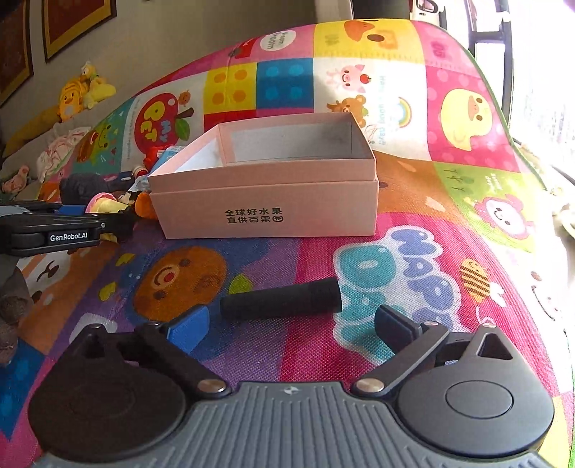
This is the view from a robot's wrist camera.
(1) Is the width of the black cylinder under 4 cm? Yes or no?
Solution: yes
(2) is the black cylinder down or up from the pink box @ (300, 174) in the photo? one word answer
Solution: down
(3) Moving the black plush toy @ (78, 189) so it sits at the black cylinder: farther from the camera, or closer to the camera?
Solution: closer
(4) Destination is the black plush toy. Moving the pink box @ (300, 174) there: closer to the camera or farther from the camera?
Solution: farther
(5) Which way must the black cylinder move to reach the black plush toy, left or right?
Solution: left
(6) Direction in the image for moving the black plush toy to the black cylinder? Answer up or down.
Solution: down
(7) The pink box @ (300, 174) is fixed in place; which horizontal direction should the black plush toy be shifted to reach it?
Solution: right
